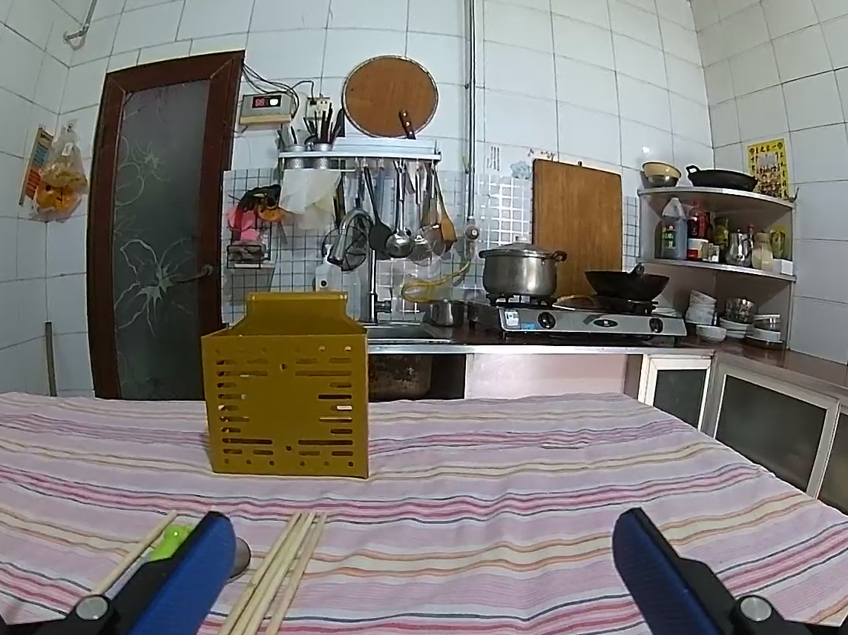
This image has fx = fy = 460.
> Moving the basket located at (x=286, y=375) so it sits at the pot located at (x=516, y=267): farther from the camera, or closer to the camera?
A. farther B. closer
A
> Along the horizontal axis of the image, is the pot located at (x=516, y=267) left or right of the basket located at (x=286, y=375)?
A. left B. right
B
> The basket located at (x=286, y=375) remains still. In the picture, must the pot located at (x=516, y=267) travel down or up to get to it?
A. up B. down
B
